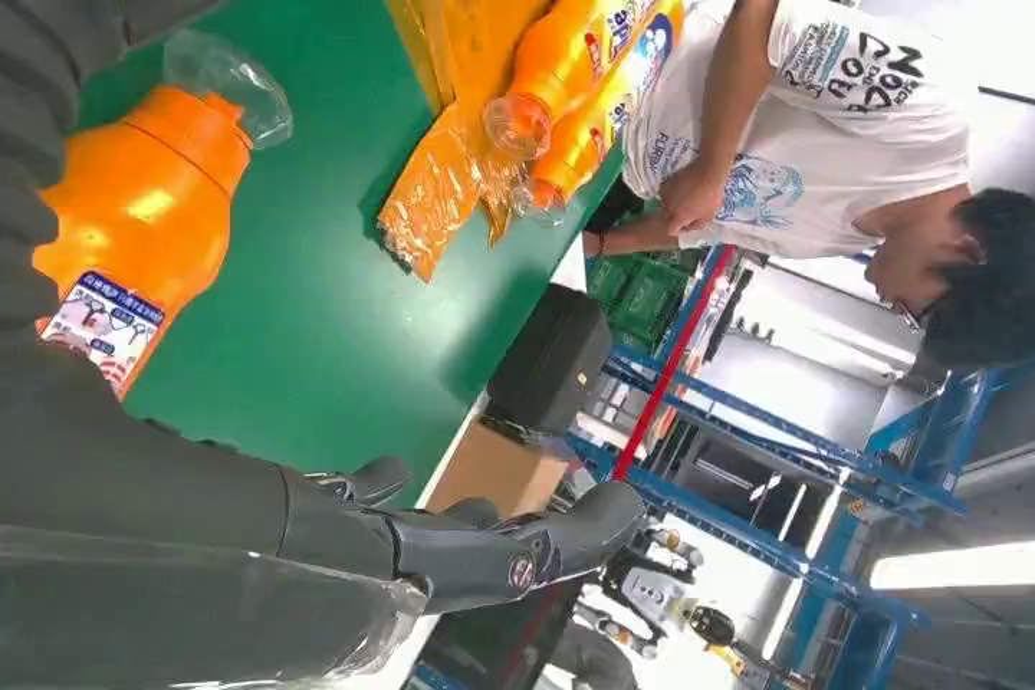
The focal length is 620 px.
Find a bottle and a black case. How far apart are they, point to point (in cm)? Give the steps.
Bottle: pixel (574, 43), depth ≈ 52.4 cm
Black case: pixel (548, 370), depth ≈ 90.9 cm
Gap across the image ≈ 29.0 cm
Depth gap = 90.9 − 52.4 = 38.5 cm
Straight-line distance = √(gap across the image² + depth gap²) = √(29.0² + 38.5²) = 48.2 cm
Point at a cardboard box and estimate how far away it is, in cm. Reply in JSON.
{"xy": [502, 470], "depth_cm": 90.1}
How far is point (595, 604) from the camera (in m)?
3.204
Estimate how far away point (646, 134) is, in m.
0.967
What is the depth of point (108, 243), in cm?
25.3
